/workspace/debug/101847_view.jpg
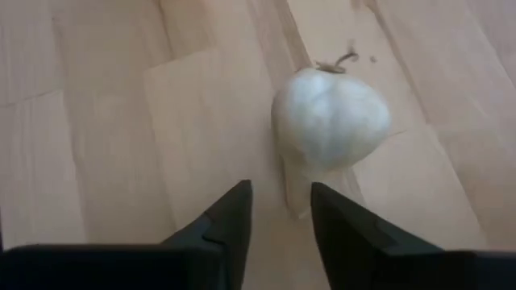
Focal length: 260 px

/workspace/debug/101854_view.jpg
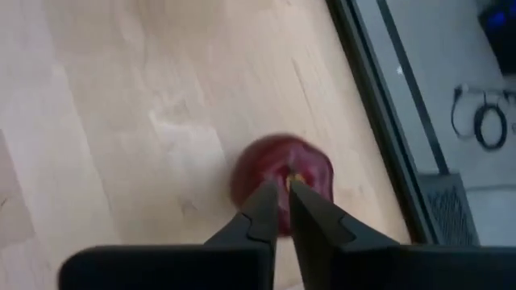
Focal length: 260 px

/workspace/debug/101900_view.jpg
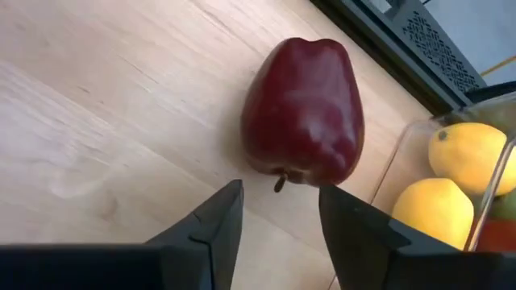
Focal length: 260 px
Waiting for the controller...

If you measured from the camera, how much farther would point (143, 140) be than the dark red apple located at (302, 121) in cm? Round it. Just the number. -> 3
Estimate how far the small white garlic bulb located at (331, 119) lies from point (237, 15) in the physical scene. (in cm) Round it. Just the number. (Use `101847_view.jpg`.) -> 9
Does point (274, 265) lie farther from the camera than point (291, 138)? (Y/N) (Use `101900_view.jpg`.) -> Y
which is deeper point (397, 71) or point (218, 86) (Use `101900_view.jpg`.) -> point (397, 71)
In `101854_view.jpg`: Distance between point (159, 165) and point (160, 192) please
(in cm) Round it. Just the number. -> 2
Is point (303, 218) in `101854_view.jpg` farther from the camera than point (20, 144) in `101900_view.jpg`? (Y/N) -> N
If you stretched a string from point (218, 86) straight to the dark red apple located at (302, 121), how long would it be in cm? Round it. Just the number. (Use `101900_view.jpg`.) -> 7
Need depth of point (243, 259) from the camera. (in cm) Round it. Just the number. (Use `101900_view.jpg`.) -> 17
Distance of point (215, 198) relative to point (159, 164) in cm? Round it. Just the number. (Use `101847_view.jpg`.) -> 4
